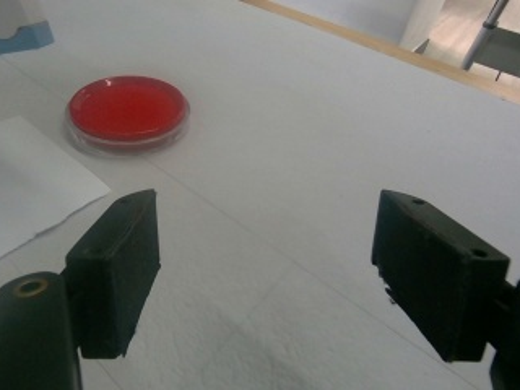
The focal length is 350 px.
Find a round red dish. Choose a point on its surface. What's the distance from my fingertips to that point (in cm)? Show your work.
Where the fingertips would meet: pixel (263, 215), depth ≈ 11.2 cm
Round red dish: pixel (129, 109), depth ≈ 23.4 cm
Forward = object depth − fingertip depth = 23.4 − 11.2 = 12.2 cm
Right of the fingertips ≈ -7.9 cm
Down from the fingertips ≈ -6.3 cm
Distance = √(forward² + right² + down²) = √(12.2² + (-7.9)² + (-6.3)²) = 15.8 cm
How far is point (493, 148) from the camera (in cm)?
27.0
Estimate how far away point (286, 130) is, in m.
0.256
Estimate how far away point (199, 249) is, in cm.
17.5
